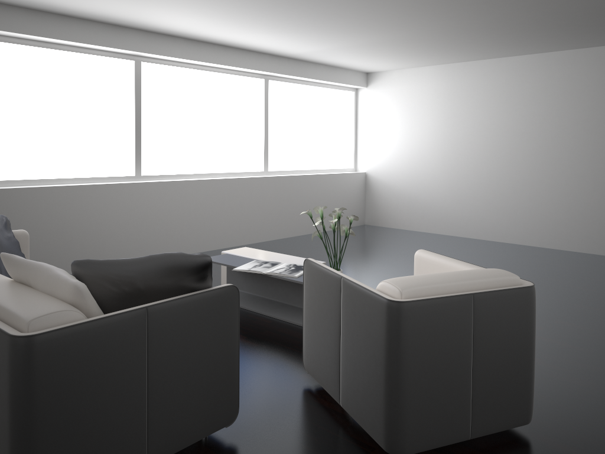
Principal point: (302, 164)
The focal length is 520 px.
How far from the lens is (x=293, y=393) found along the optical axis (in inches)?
104

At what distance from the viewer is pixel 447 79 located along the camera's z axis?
298 inches

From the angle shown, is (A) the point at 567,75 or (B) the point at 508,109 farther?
(B) the point at 508,109

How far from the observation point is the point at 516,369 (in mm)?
2226

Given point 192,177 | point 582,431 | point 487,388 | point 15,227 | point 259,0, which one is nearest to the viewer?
point 487,388

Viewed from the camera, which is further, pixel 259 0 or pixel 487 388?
pixel 259 0

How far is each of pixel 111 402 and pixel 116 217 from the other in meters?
3.84

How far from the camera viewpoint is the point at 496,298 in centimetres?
217

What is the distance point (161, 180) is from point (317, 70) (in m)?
2.96

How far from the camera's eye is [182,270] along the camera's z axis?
81.9 inches

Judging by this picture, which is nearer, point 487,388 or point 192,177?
point 487,388

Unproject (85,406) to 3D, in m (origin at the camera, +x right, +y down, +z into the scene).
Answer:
(-0.73, 0.81, 1.74)

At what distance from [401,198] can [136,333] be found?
6.63 metres

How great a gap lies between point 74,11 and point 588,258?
6.12 metres

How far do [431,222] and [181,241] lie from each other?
3.78m

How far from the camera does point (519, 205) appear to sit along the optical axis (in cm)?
690

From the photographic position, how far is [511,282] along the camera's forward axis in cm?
228

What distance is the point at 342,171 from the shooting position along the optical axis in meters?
8.47

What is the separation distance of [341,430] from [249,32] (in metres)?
4.31

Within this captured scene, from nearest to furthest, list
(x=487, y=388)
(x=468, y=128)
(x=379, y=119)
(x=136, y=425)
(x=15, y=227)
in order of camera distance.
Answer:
(x=136, y=425) < (x=487, y=388) < (x=15, y=227) < (x=468, y=128) < (x=379, y=119)

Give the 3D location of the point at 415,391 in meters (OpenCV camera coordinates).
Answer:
(0.44, 0.88, 2.03)

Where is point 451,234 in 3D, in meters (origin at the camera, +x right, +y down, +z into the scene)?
(2.17, 1.03, 7.58)

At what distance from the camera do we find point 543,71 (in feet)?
21.9
